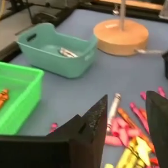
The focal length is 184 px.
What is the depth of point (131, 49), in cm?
42.7
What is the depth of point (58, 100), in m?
0.32
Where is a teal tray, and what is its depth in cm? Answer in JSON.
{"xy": [58, 49], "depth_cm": 44.4}
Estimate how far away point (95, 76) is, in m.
0.38
